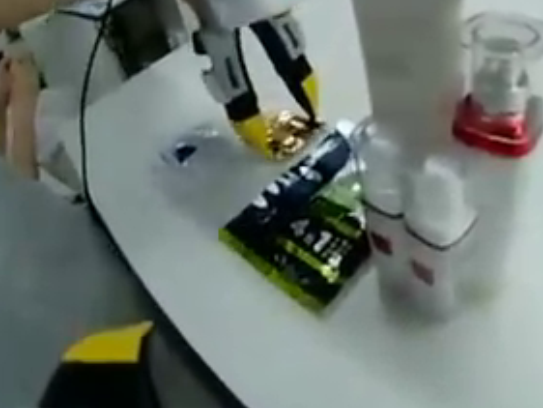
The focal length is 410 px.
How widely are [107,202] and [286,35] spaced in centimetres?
24.7

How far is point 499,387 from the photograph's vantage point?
182mm

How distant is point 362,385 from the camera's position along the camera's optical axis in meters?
0.214

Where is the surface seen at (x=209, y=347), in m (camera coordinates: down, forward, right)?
(0.096, 0.262, -0.046)

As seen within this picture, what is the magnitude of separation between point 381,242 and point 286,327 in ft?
0.291

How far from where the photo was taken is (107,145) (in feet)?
1.611

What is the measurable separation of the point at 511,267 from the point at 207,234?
0.231m

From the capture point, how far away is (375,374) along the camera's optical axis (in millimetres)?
216

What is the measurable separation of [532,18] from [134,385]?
0.596 m

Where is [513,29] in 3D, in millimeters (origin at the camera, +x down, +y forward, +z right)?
(-66, 124, 89)

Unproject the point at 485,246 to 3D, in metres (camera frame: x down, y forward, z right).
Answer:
(0.024, 0.187, 0.108)

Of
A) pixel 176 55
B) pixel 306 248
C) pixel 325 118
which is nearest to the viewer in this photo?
pixel 306 248

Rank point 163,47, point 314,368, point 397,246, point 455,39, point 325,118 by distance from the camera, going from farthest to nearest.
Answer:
point 163,47 → point 325,118 → point 314,368 → point 397,246 → point 455,39

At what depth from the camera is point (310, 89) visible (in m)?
0.372

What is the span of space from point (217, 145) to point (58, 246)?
0.634ft

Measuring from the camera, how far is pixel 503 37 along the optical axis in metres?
0.124

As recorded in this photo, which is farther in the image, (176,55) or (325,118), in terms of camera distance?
(176,55)

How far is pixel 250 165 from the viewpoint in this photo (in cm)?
37.9

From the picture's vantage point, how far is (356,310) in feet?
0.813

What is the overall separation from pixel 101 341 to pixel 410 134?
0.148 m

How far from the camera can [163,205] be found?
37.7 centimetres

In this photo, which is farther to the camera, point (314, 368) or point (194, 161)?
point (194, 161)

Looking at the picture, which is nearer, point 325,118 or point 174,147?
point 325,118
